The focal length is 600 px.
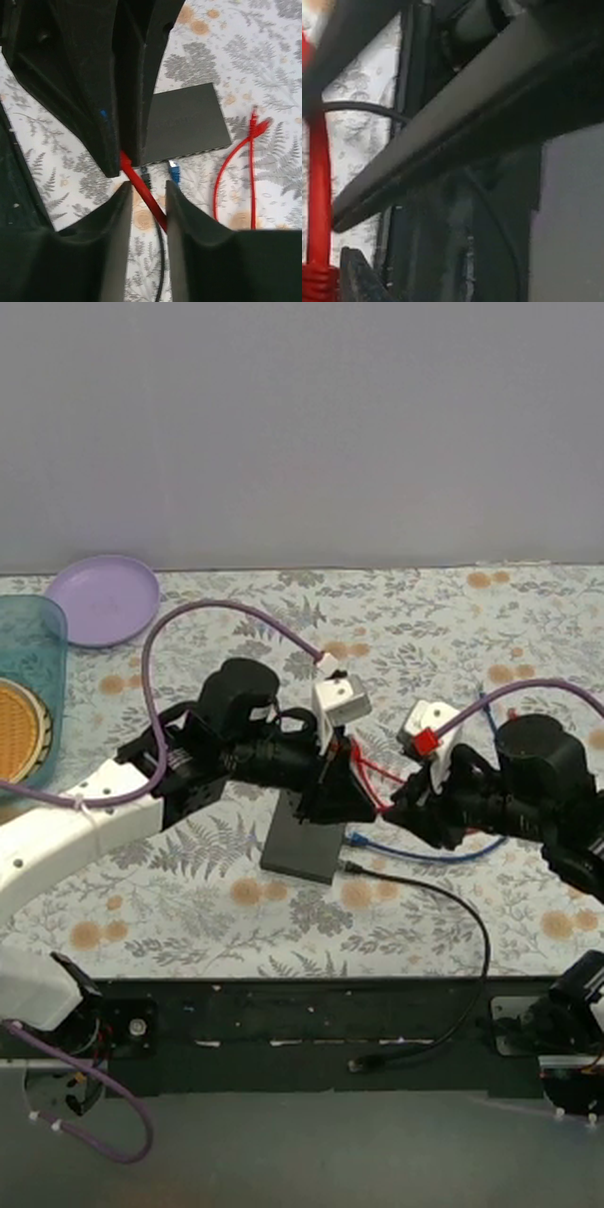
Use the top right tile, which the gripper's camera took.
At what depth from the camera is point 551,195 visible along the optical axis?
50.9 centimetres

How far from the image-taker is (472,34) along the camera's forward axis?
44.9 centimetres

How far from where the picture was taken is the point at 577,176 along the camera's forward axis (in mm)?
534

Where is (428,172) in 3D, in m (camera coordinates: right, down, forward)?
(-0.005, 0.005, 0.132)

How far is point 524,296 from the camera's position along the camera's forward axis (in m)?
0.450

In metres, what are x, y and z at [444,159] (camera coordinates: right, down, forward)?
(-0.002, 0.002, 0.130)

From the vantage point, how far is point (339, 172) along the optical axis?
39.5 centimetres

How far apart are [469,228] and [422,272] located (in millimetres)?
54

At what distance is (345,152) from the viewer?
0.402 metres

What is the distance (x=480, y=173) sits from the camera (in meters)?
0.456

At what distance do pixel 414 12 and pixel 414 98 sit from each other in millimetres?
74

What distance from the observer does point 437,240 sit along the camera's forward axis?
42.5 cm

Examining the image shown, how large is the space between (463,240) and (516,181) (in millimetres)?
75

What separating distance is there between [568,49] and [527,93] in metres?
0.011

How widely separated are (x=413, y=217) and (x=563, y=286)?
5.65 inches

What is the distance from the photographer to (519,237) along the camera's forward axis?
46.9cm

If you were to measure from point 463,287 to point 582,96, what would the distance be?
0.326 m

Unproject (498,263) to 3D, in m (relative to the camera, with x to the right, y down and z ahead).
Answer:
(0.032, 0.082, 0.448)
